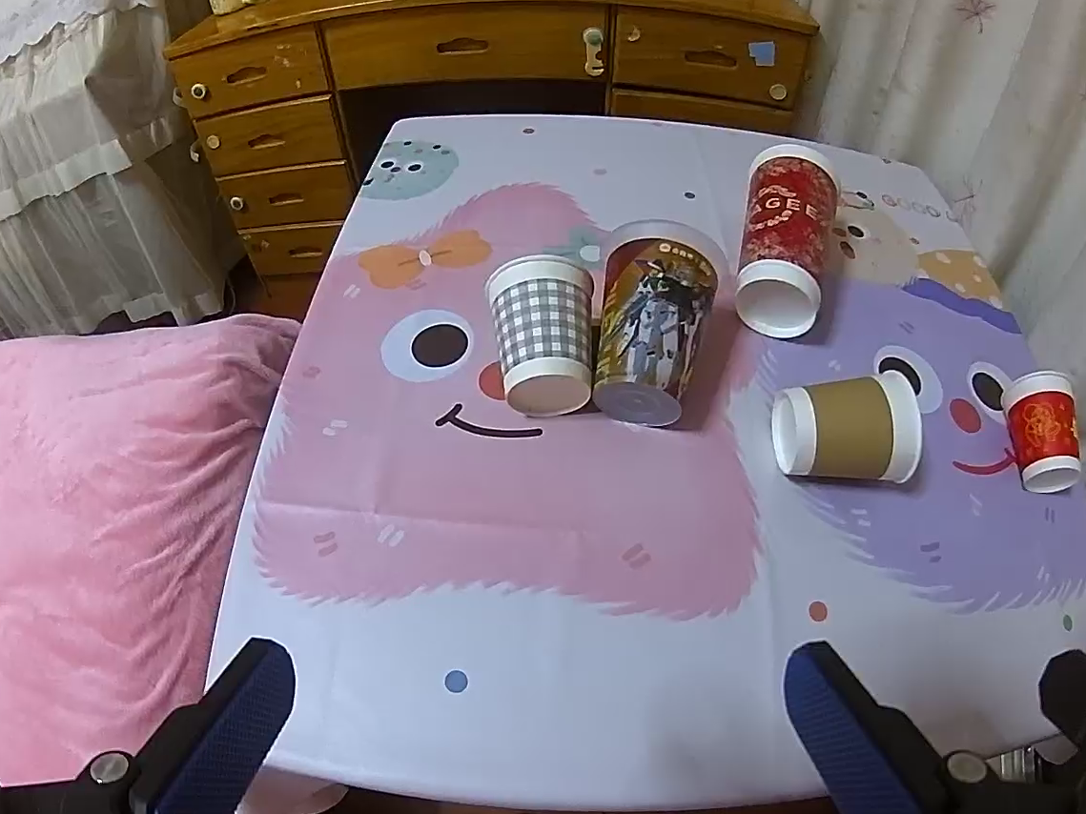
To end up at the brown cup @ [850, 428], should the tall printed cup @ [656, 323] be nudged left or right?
right
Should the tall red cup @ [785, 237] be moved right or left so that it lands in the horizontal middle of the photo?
left
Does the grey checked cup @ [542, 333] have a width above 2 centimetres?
yes
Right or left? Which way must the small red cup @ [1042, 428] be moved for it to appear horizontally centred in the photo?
left
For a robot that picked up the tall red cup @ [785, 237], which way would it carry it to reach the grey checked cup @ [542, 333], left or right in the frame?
left
